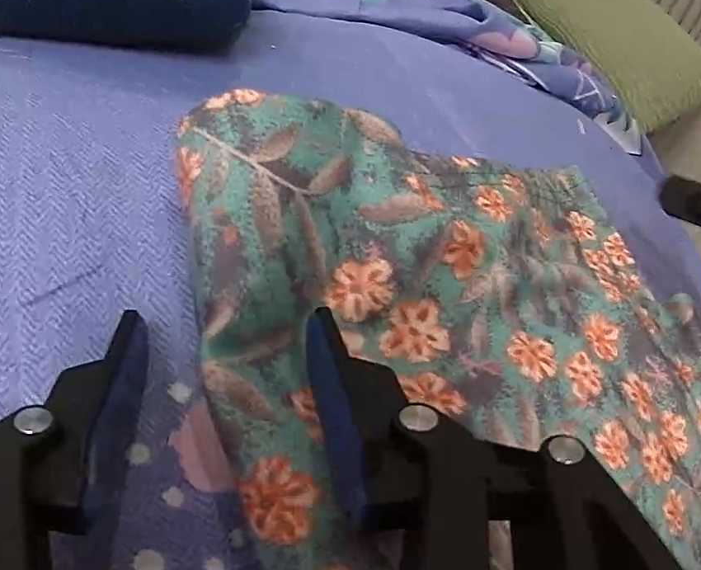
Q1. Depth of the point at (x=486, y=259) from the viewer?
A1. 6.7 inches.

Q2. Determine whether the floral garment at (x=440, y=287) is located at a distance greater than 15 inches from the camera. Write 1 for yes and 0 for no.
A2. 0

